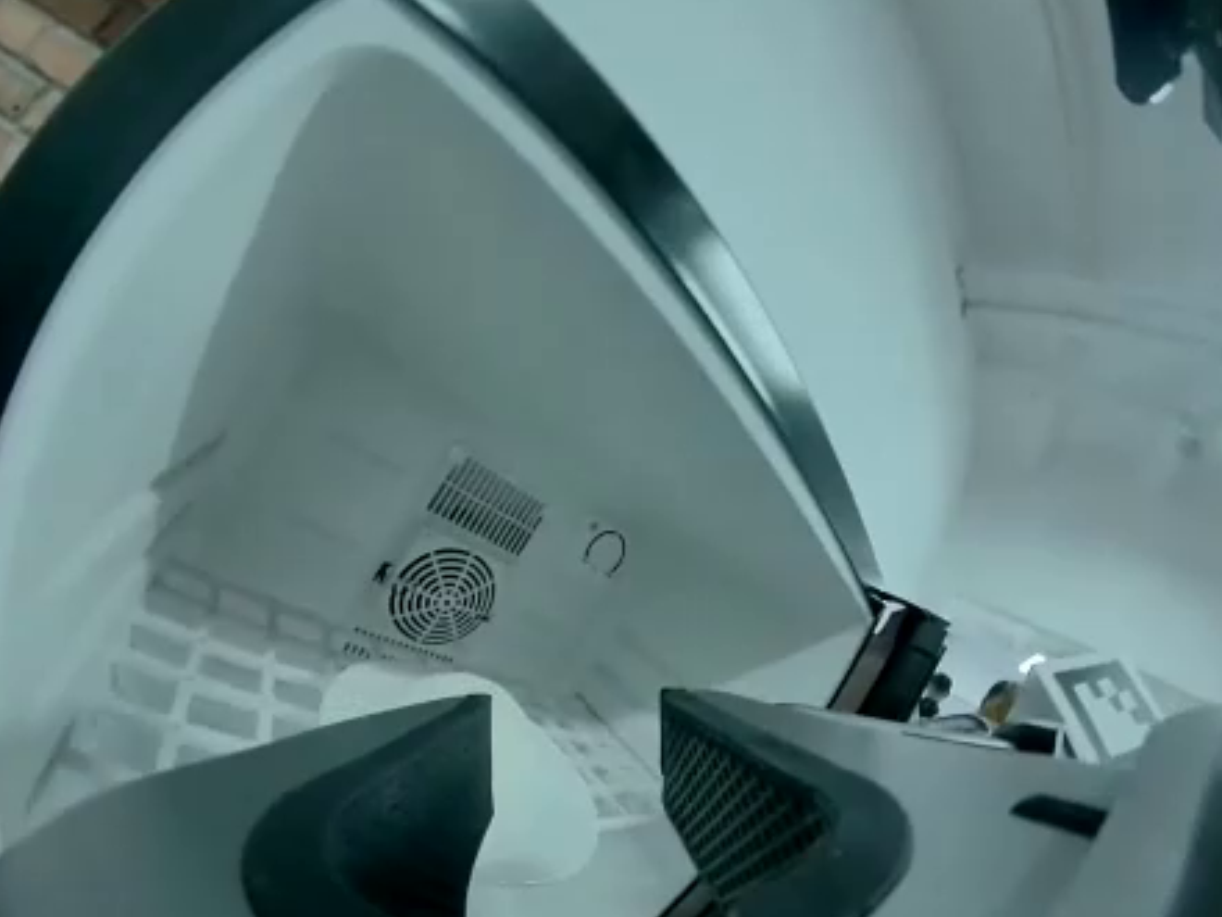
**Question:** is the round fan vent at <434, 601> thinner than 130 mm across
Write 1 for yes and 0 for no.
**Answer:** 1

